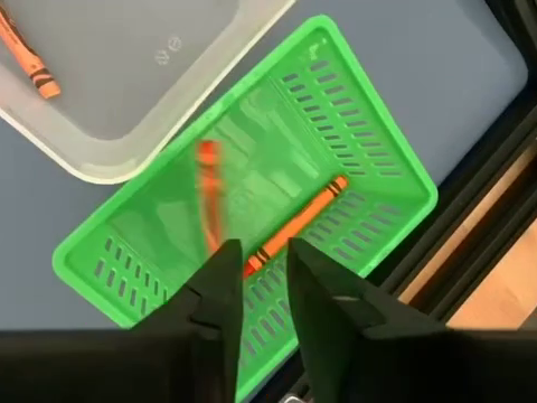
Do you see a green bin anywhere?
yes
